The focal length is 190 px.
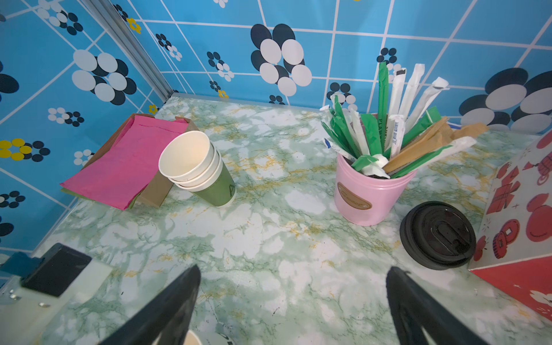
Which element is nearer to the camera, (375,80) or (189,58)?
(375,80)

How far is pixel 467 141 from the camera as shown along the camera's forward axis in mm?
167

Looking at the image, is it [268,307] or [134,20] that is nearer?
[268,307]

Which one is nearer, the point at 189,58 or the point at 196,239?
the point at 196,239

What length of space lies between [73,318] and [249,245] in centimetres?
32.4

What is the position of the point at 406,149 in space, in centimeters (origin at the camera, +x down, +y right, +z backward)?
(-1.8, 12.2, -19.8)

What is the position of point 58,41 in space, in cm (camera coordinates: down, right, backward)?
(-28.3, -54.7, -46.0)

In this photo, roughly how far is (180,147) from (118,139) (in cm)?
29.3

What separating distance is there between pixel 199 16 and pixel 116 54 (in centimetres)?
30.9

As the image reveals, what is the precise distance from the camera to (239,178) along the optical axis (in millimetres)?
443

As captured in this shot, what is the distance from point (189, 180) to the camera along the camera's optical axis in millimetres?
303

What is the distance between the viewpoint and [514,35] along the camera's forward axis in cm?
32.3

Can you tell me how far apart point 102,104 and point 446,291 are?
895 millimetres

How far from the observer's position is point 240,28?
0.458 meters

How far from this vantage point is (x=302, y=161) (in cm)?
44.3

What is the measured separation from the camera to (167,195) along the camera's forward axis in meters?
0.447

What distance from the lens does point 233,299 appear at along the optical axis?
0.317 m

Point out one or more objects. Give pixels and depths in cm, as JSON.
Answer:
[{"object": "black lid", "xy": [438, 236], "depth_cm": 28.8}]
